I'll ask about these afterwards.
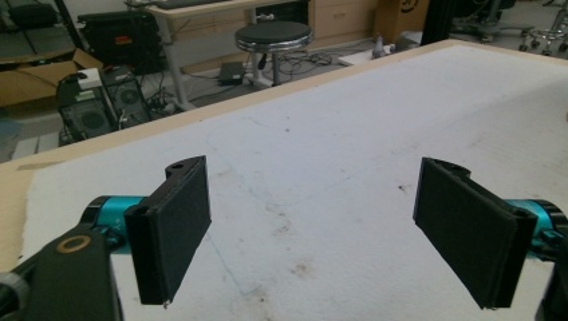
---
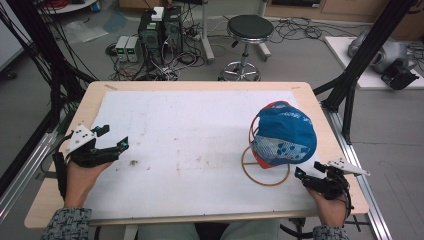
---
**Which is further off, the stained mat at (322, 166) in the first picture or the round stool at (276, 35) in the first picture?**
the round stool

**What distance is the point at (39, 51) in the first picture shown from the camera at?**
2.42m

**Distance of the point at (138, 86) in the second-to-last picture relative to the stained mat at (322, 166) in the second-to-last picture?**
1.46m

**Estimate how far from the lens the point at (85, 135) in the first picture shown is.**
1.30m

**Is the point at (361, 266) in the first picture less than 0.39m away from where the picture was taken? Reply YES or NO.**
YES

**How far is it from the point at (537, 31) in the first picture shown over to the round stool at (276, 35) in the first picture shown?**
3.01m

